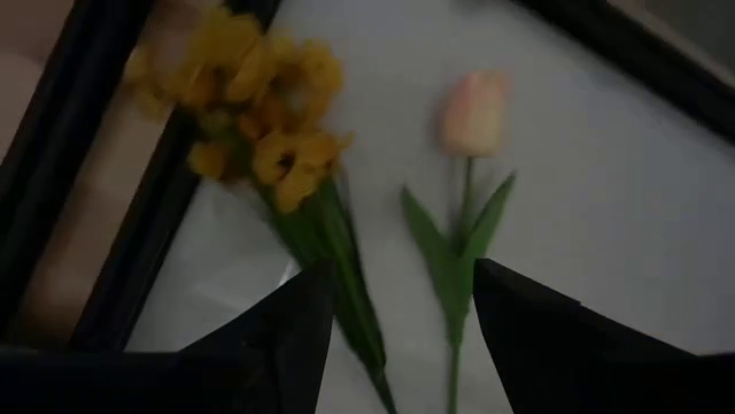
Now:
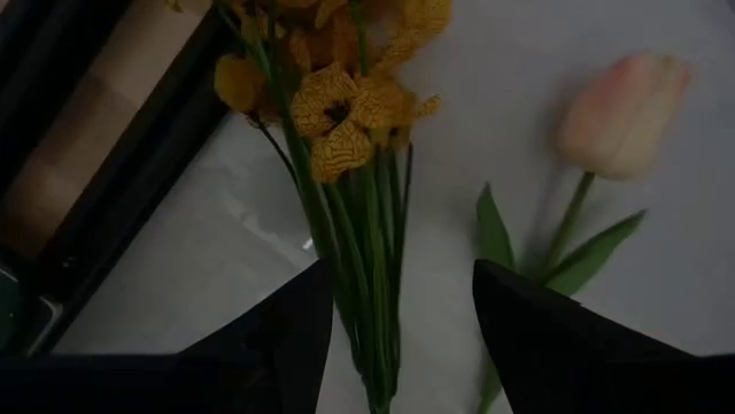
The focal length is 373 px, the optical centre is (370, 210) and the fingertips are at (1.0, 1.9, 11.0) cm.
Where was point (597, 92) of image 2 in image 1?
[456, 102]
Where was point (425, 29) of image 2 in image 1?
[330, 91]
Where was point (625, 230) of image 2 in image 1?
[504, 190]
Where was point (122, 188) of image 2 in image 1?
[130, 264]
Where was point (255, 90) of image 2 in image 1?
[223, 161]
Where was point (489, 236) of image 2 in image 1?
[416, 220]
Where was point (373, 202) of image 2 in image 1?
[327, 216]
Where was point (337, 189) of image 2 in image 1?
[299, 213]
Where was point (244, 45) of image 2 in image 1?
[207, 133]
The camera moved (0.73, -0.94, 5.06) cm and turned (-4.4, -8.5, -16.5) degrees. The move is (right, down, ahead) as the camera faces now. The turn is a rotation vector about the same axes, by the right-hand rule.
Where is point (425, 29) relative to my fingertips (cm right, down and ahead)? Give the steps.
Same point in image 1: (330, 91)
Lens distortion: small
With the camera's turn undone = (330, 91) rotated by (4.4, 8.5, 16.5) degrees = (425, 60)
Shift in y = 60 - 29 = 31 px
Pixels from centre = 60 - 210 = -150 px
Depth = (focal length * move down - pixels from centre * move ahead) / shift = (373 * (-0.94) - (-150) * 5.06) / 31 = (-350.62 - (-759)) / 31 = 408.38 / 31 = 13.2 cm
Right of the camera = (x - centre x) * depth / focal length = (425 - 370) * 13.2 / 373 = 1.9 cm
Down from the camera = (y - centre y) * depth / focal length = (29 - 210) * 13.2 / 373 = -6.4 cm
Offset = (right, down, depth) - fingertips = (1.9, -6.4, 13.2) - (1.0, 1.9, 11.0) = (0.9, -8.3, 2.2) cm
Is that point where the fingertips would close? no
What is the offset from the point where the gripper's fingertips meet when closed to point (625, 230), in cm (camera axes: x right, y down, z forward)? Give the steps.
Same point in image 1: (504, 190)
Lens distortion: small
With the camera's turn undone = (504, 190) rotated by (4.4, 8.5, 16.5) degrees = (575, 209)
Shift in x = 575 - 625 = -50 px
Pixels from centre = 575 - 370 = 205 px
Depth = (focal length * move right - pixels from centre * move ahead) / shift = (373 * 0.73 - 205 * 5.06) / (-50) = (272.29 - 1037.3) / (-50) = -765.01 / (-50) = 15.3 cm
Right of the camera ≈ 10.6 cm
Down from the camera ≈ 0.9 cm
Offset = (right, down, depth) - fingertips = (10.6, 0.9, 15.3) - (1.0, 1.9, 11.0) = (9.6, -1.0, 4.3) cm
Is that point where the fingertips would close? no
